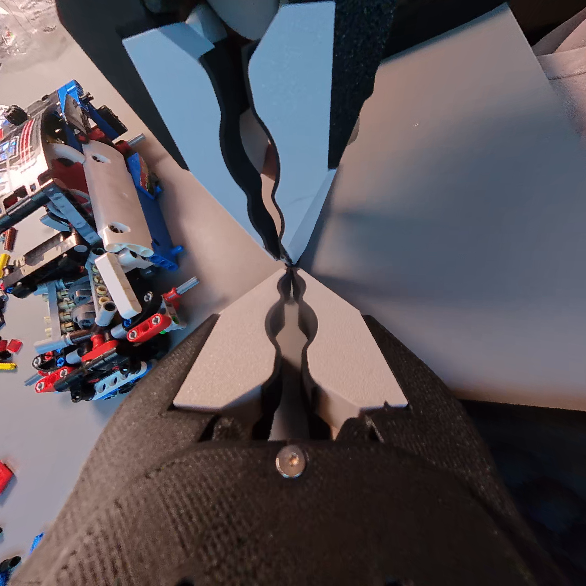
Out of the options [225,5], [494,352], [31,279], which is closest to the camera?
[225,5]

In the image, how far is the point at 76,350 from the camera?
0.146 metres

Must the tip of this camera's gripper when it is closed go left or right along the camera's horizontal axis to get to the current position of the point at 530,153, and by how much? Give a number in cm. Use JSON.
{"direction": "right", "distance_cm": 14.0}

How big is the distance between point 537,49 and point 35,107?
14.98 inches

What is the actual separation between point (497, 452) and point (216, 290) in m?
0.163

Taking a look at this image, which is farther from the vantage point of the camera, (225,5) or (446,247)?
(446,247)

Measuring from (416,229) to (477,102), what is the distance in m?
0.101

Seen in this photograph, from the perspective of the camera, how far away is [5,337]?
0.199 m

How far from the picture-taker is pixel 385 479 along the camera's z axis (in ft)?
0.156

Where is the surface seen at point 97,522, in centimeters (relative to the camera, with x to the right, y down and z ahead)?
(-3.4, 3.9, 4.2)

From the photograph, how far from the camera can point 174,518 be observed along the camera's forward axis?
1.67 inches

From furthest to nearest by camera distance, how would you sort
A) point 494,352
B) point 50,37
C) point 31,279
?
point 50,37
point 31,279
point 494,352

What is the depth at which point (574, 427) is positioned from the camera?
0.094 m

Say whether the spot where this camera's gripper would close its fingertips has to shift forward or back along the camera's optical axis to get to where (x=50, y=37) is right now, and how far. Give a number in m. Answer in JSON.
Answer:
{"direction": "forward", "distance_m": 0.176}

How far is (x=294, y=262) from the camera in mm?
144

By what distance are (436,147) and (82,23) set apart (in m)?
0.179

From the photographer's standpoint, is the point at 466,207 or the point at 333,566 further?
the point at 466,207

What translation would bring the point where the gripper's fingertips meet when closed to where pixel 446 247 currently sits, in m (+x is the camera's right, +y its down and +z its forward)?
(0.088, -0.011, -0.012)

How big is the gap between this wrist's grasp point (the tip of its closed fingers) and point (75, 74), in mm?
389

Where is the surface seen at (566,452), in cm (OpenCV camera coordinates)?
(10.1, 5.9, 9.1)

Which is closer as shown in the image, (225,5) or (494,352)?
(225,5)

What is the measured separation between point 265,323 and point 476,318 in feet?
0.364

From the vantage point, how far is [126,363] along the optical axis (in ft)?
0.446

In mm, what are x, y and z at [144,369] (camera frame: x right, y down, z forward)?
(-87, 45, 144)

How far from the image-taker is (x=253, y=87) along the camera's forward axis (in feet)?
0.246

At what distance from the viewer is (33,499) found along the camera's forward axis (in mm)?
154
